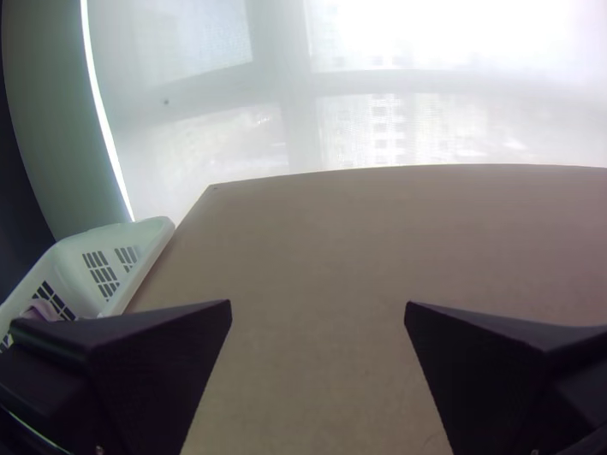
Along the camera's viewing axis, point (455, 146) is 25 inches out.
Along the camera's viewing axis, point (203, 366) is 3 inches out.
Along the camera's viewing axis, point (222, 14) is 21 inches out.
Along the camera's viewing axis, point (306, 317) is 10 inches out.
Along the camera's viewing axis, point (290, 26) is 22 inches out.
